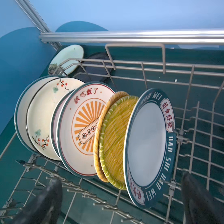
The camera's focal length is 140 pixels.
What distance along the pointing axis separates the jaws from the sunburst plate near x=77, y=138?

Still 16.8 centimetres.

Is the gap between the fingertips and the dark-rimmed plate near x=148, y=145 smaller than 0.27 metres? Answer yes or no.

Yes.

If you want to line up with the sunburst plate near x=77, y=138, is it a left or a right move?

Left, as far as I can tell.

